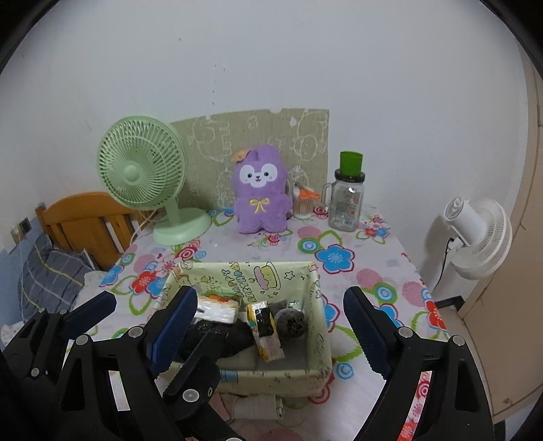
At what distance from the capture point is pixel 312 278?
248mm

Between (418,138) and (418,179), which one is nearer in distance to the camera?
(418,138)

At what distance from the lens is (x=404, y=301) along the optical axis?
299 millimetres

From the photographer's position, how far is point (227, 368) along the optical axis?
0.22 m

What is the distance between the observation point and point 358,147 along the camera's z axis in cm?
50.8

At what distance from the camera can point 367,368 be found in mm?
216

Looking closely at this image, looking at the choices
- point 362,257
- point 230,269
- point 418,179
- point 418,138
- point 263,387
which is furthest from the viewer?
point 418,179

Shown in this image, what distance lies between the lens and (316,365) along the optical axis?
176 mm

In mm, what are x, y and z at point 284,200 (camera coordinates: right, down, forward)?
(34, -74, 492)

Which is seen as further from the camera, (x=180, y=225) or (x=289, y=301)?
(x=180, y=225)

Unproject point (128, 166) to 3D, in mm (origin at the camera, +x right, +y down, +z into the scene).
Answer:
(-274, -127, 322)

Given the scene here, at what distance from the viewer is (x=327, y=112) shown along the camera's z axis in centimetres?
46.4

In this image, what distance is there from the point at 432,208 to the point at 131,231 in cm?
112.5

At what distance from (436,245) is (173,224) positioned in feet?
3.17

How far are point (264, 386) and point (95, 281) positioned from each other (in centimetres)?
65.7

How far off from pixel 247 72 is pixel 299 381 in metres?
0.60

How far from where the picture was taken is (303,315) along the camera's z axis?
0.24 metres

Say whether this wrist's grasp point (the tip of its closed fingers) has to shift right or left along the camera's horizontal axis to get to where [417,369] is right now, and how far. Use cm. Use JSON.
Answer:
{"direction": "right", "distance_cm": 5.0}

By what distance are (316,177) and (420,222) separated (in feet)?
1.44

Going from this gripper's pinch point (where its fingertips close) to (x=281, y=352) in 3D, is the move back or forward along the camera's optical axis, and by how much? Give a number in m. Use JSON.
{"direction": "forward", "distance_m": 0.075}

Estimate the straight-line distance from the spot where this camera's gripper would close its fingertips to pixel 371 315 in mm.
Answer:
65

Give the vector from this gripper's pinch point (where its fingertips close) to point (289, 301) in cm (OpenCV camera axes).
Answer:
(2.7, 6.5, 16.6)

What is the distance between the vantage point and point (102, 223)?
66.3 centimetres

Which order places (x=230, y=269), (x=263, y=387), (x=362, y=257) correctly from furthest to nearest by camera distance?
(x=362, y=257)
(x=230, y=269)
(x=263, y=387)

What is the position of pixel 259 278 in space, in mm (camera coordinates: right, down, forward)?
(-14, 62, 278)

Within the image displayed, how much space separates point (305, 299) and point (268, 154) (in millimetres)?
373

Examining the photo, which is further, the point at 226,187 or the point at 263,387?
the point at 226,187
